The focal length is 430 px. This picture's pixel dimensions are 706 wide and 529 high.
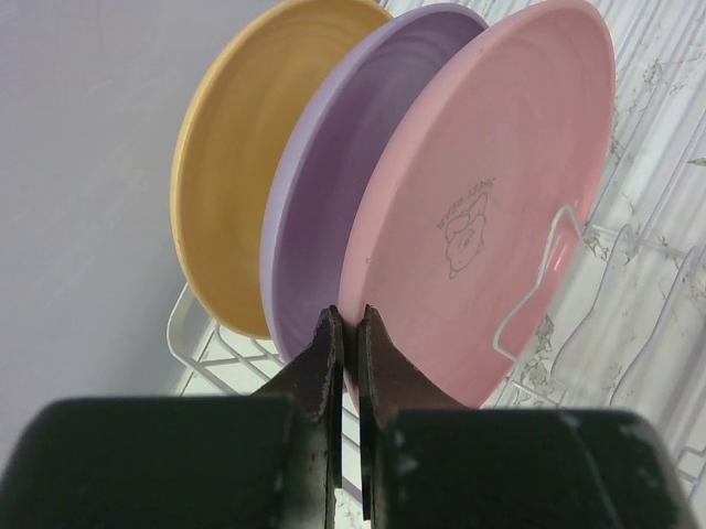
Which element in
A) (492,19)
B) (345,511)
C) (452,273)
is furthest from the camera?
(492,19)

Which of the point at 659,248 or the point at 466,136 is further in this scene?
the point at 659,248

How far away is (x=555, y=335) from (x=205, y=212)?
228 mm

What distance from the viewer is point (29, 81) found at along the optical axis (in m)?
0.260

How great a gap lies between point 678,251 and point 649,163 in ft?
0.204

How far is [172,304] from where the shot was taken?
0.419 m

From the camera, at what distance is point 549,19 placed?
14.7 cm

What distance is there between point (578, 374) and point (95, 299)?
367mm

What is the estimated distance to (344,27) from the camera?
0.220m

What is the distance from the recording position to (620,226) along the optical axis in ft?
0.926

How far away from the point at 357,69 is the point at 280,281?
0.081 meters

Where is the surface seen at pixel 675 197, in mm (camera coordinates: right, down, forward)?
(202, -44, 273)

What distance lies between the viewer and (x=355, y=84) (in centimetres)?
15.9

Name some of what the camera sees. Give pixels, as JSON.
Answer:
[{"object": "clear dish rack", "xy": [202, 355]}]

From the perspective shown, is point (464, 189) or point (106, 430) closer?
point (106, 430)

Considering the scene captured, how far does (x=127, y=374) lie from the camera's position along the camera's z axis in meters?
0.409

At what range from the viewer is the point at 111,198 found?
329 mm

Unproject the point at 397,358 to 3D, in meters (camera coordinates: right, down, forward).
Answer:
(0.009, 0.021, 0.098)
